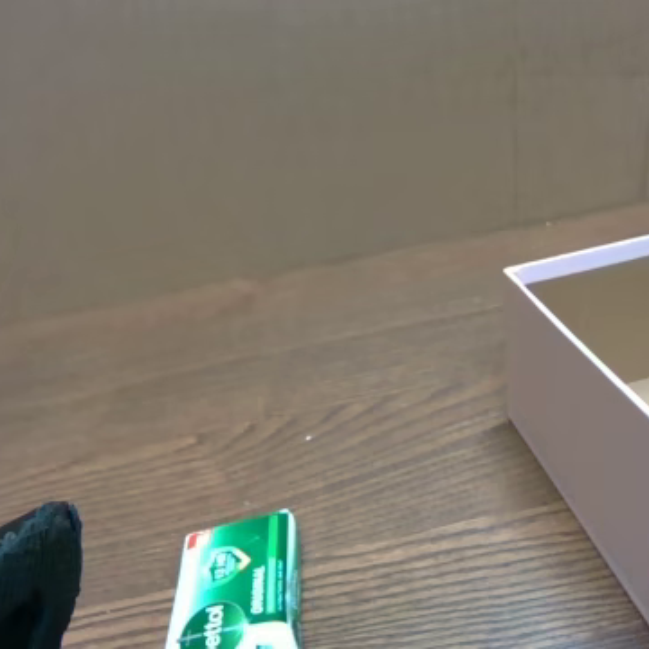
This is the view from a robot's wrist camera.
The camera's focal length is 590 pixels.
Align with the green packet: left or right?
Left.
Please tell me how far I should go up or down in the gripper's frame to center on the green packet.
Down 14.1 cm.
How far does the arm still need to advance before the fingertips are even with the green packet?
10.9 cm.
